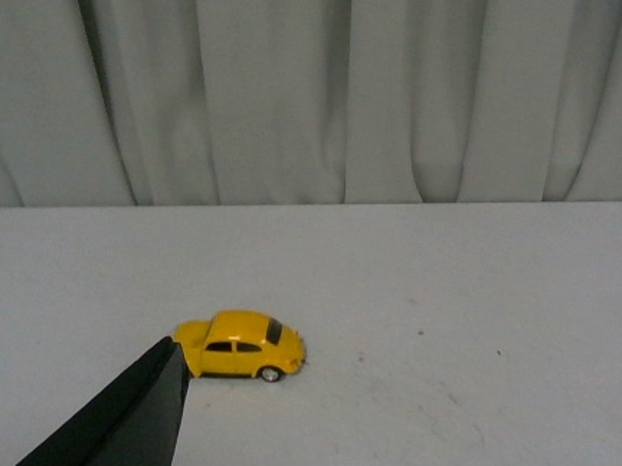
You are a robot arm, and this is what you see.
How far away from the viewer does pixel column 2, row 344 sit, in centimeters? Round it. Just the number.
47

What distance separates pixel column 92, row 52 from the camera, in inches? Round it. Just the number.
23

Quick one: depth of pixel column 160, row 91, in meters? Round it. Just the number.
0.58

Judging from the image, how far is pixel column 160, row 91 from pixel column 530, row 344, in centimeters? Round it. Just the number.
42

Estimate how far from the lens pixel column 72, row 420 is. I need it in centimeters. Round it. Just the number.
8

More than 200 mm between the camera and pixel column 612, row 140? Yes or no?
yes

